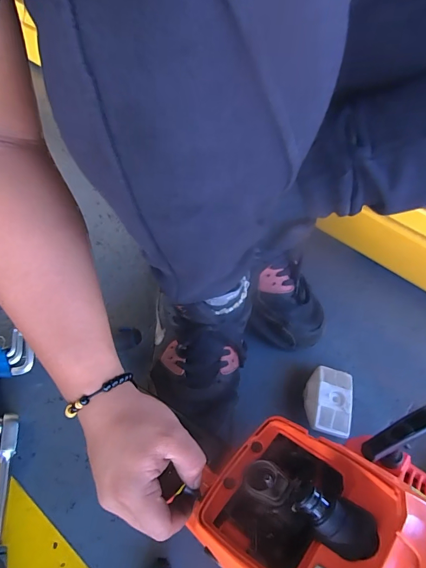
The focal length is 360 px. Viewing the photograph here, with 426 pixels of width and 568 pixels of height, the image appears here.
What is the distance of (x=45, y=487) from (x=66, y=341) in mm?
242

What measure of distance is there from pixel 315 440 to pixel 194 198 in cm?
20.8

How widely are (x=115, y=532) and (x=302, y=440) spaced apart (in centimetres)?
24.9

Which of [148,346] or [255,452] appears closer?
[255,452]

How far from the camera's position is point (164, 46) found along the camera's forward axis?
0.446ft

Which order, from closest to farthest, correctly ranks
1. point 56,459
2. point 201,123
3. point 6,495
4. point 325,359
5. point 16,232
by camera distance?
point 201,123
point 16,232
point 6,495
point 56,459
point 325,359

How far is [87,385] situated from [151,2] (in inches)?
9.55

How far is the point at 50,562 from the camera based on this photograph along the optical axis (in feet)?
1.15

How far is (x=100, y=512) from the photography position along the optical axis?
15.12 inches

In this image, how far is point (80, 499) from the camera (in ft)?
1.28

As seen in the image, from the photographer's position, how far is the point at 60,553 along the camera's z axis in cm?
35.6

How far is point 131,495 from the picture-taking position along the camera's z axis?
9.69 inches

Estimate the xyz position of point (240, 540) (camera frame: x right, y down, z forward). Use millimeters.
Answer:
(21, 193, 254)

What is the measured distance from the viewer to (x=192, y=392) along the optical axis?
398 millimetres

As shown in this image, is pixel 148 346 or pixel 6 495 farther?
pixel 148 346

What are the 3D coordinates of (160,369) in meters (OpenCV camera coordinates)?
(-0.063, 0.104, 0.423)

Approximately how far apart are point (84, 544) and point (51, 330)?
26.4 cm

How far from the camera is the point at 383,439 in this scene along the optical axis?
28.0 cm

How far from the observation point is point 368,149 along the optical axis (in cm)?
36.8

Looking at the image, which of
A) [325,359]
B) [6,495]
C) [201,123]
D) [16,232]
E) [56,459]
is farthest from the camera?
[325,359]

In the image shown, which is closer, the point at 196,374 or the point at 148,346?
the point at 196,374

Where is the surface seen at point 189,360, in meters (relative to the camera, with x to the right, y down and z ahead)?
(-0.027, 0.091, 0.411)

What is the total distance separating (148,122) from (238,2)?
2.06 inches
